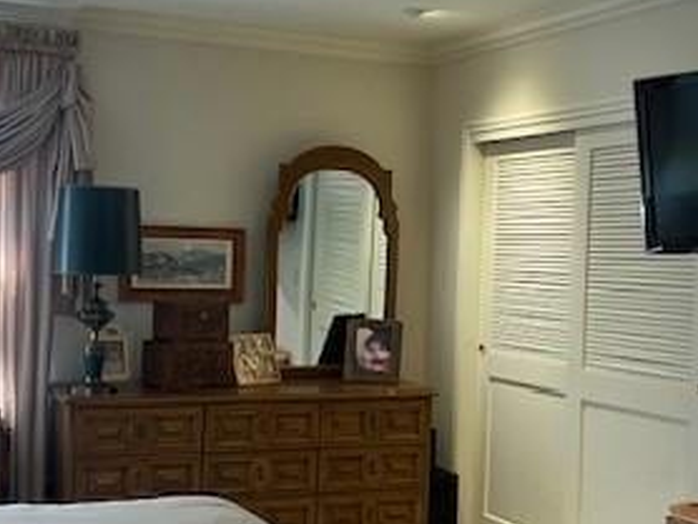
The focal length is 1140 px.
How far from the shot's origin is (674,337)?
4369 millimetres

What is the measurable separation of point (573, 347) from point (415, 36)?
179 cm

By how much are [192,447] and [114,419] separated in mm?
368

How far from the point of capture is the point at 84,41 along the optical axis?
5224 mm

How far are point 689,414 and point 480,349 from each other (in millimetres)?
1557

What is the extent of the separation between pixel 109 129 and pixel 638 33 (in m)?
2.39

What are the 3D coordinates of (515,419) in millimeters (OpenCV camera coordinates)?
(797, 757, 5427)

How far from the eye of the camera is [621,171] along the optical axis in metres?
4.67

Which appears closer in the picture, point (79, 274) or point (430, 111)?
point (79, 274)

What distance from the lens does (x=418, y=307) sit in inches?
238

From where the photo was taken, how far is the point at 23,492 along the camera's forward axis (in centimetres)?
498

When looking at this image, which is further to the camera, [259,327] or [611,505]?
[259,327]

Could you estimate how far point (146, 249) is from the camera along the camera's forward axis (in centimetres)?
534

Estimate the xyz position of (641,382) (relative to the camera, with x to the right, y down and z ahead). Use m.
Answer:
(1.17, 0.48, 4.53)

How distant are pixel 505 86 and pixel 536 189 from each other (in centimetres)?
52

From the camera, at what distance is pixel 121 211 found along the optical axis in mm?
4842

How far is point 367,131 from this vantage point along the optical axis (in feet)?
19.2

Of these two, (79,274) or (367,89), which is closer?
(79,274)

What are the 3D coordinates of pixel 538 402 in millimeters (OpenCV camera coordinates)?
(876, 651, 5255)

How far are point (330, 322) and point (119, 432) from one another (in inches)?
53.0

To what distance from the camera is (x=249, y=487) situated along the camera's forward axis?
505 cm
